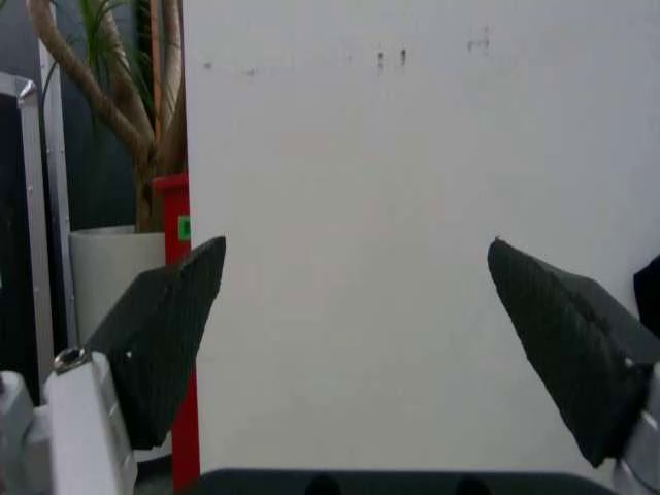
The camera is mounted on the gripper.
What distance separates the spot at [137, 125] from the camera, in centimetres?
91.9 centimetres
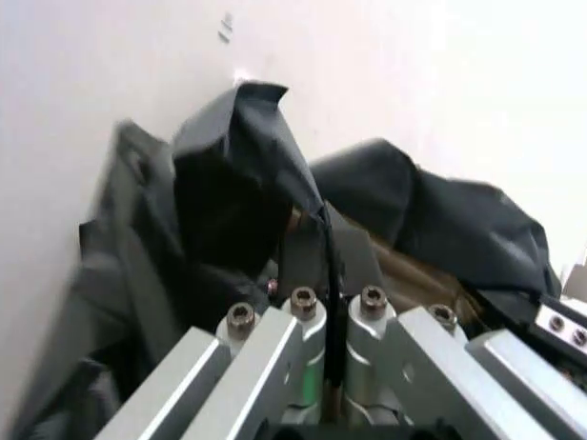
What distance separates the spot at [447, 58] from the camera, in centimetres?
79.3 centimetres
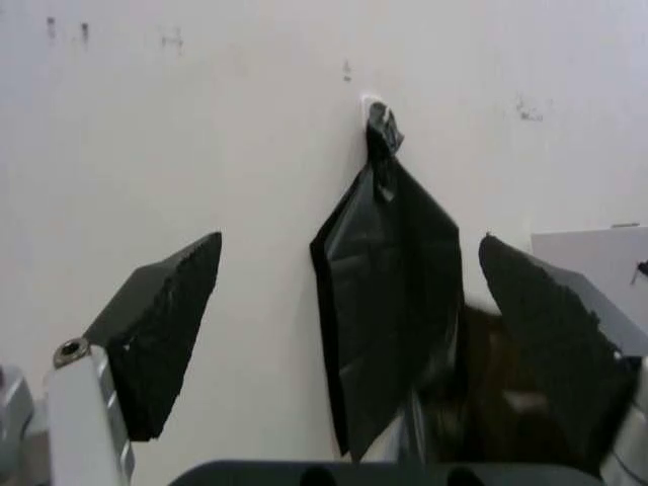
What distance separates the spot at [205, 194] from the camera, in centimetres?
43.7 centimetres
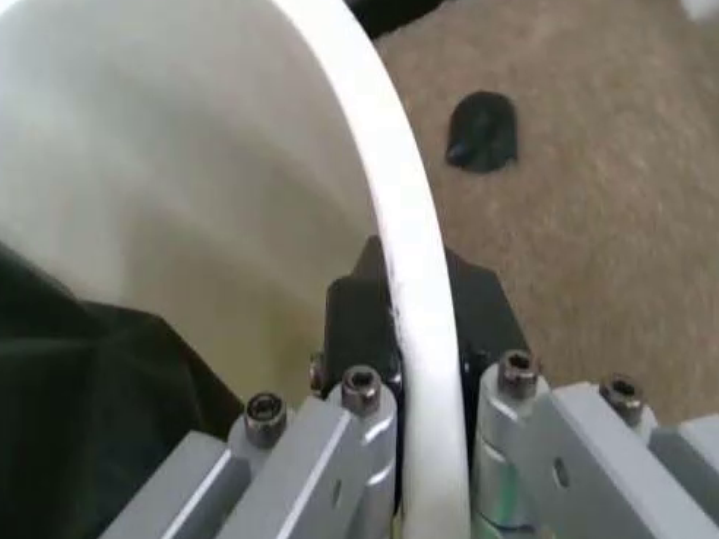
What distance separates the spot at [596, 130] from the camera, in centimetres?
39.9 centimetres
